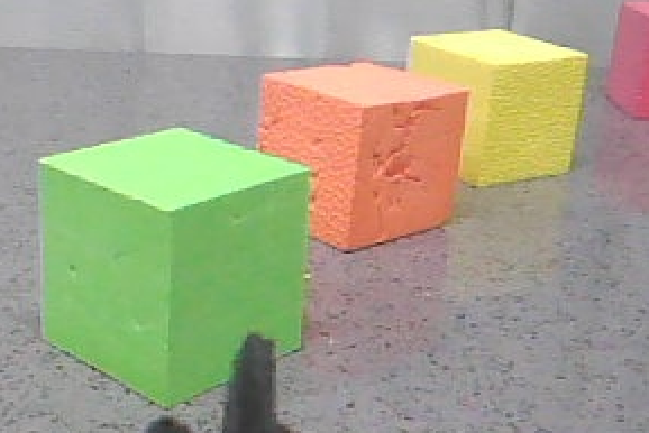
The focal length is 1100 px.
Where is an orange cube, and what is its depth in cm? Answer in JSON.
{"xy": [376, 131], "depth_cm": 42.4}
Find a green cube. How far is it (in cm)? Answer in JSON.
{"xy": [176, 227], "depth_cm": 30.0}
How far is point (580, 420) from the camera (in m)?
0.32
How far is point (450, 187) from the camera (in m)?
0.46
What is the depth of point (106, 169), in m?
0.33
